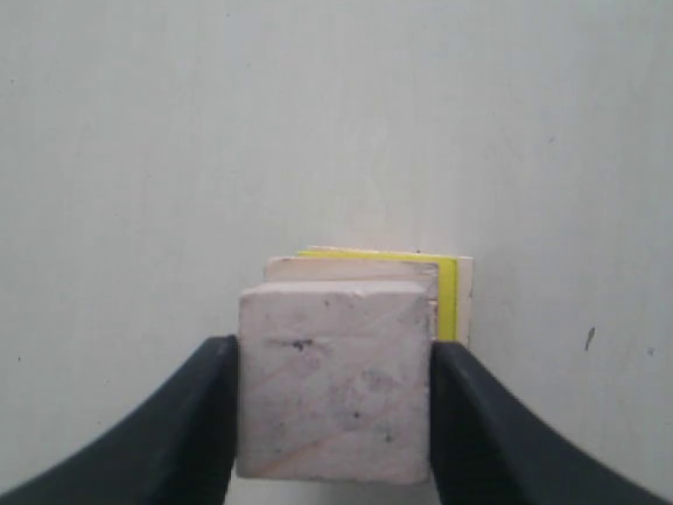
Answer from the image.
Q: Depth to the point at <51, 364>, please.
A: 38.2cm
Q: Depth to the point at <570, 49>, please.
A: 33.8cm
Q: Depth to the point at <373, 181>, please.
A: 35.3cm
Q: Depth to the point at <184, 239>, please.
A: 37.2cm
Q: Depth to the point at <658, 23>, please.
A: 33.1cm
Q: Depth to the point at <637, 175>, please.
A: 32.9cm
